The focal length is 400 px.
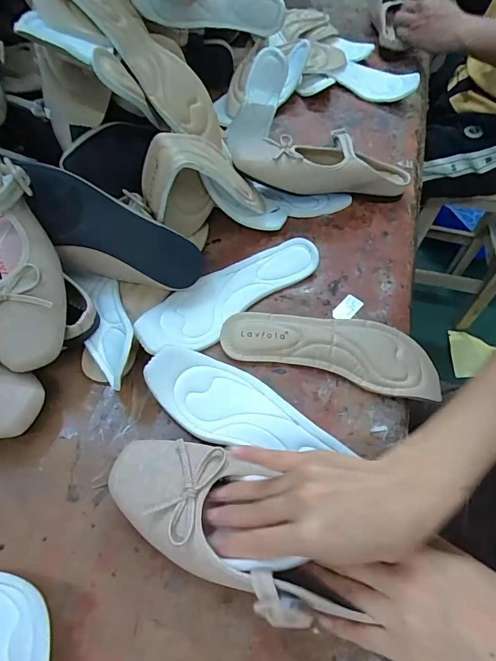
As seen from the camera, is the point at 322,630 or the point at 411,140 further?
the point at 411,140

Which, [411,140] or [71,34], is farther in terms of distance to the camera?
[411,140]

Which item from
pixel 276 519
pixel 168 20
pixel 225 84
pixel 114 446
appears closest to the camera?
pixel 276 519

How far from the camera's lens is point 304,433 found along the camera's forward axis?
36.5 cm

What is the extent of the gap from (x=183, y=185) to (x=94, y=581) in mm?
388

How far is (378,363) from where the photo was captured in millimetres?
402

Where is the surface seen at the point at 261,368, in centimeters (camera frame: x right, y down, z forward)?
(1.4, 3.9, 40.5)

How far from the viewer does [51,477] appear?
13.39 inches

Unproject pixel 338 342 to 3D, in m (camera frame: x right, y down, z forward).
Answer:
(0.093, 0.012, 0.410)

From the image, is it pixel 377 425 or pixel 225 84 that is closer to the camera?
pixel 377 425

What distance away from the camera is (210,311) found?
0.437 meters

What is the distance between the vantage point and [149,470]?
311 mm

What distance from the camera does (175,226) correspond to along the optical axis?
0.463 meters

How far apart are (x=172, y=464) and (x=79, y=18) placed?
43.3 cm

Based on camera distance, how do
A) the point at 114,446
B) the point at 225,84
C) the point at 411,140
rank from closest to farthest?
the point at 114,446 → the point at 411,140 → the point at 225,84

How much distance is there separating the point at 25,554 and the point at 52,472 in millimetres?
61

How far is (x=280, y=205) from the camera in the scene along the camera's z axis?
0.530m

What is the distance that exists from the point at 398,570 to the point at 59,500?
0.266m

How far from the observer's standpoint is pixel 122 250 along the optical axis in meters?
0.410

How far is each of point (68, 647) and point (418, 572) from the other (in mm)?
250

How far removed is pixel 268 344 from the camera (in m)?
0.406

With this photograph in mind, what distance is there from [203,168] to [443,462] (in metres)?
0.342

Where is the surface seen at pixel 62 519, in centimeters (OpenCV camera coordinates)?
(-15.0, 15.3, 32.4)
